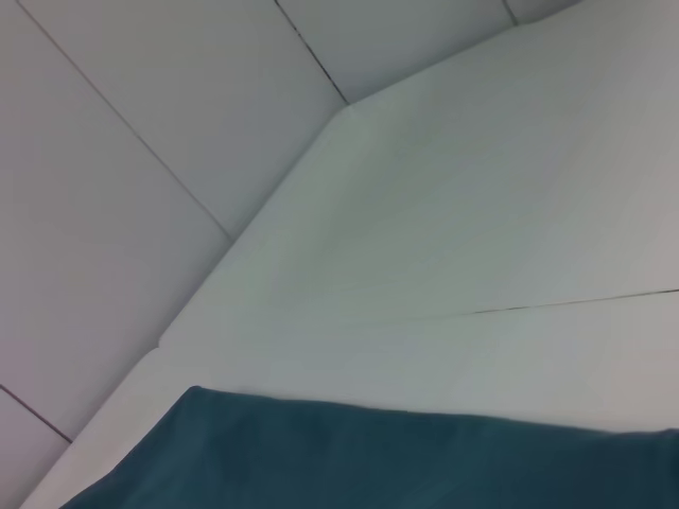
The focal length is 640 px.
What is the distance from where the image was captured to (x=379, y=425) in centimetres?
48.1

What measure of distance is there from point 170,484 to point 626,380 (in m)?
0.423

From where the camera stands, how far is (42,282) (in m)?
0.864

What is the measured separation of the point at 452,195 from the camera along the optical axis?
2.263 feet

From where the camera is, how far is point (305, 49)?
121.9 centimetres

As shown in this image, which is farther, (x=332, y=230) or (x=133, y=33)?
(x=133, y=33)

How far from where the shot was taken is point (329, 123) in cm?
124.6

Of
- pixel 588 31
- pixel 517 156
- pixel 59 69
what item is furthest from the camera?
pixel 59 69

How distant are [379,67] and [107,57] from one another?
1.531 ft

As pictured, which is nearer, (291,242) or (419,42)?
(291,242)

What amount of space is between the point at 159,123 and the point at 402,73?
0.433 m

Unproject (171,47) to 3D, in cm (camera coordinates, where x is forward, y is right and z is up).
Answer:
(103.0, -27.7, 33.4)

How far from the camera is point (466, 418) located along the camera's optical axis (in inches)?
16.87

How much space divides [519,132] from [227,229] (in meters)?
0.544

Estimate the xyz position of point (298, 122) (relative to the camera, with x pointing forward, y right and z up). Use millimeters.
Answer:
(1201, -87, 252)

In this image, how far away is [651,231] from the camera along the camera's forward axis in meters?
0.455

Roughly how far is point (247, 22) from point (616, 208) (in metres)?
0.831

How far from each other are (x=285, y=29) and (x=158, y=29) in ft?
0.855

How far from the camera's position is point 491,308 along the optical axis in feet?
1.648

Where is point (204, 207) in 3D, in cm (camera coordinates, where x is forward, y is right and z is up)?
(104.9, -23.0, 8.1)

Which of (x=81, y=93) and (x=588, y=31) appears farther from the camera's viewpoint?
(x=81, y=93)

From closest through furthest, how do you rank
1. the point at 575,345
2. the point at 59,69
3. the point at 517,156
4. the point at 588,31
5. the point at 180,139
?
1. the point at 575,345
2. the point at 517,156
3. the point at 588,31
4. the point at 59,69
5. the point at 180,139

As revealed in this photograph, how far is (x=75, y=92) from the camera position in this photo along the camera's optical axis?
3.006ft
